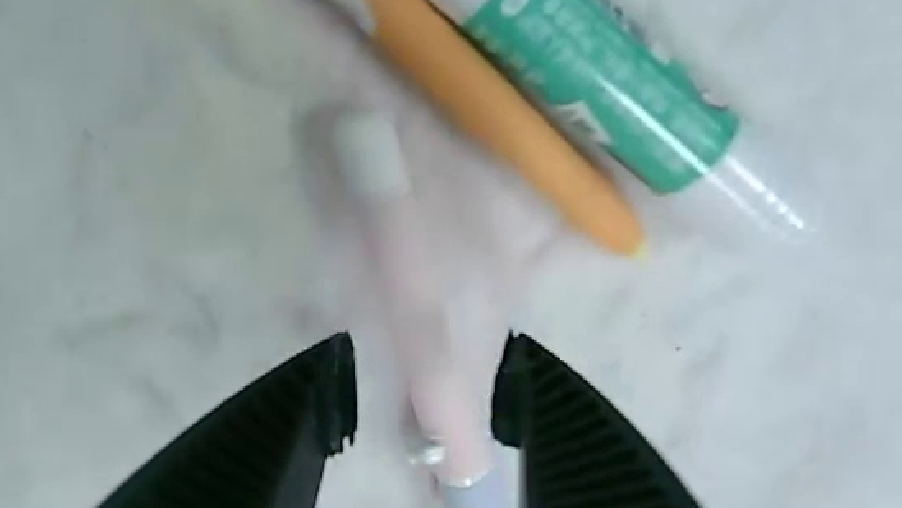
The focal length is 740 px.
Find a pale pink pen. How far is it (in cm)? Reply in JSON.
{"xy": [439, 393], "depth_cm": 14.7}
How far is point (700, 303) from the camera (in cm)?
15.2
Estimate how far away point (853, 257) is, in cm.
15.5
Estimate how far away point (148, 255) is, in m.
0.137
